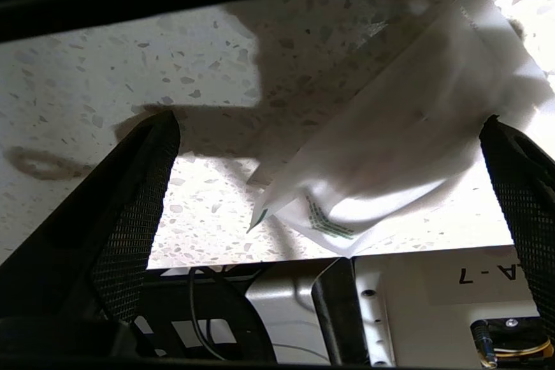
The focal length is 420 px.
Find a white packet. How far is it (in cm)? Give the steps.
Position in the image: (389, 155)
Edge pixels: (283, 223), (521, 43)
Apparent size = √((521 − 283)² + (223 − 43)²) = 298 px
Actual size ≈ 9.9 cm
Distance = focal length × actual size ÷ apparent size = 420 × 9.9 ÷ 298 = 14.0 cm
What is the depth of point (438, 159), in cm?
13.7
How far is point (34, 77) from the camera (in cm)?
12.0
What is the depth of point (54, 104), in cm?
12.8
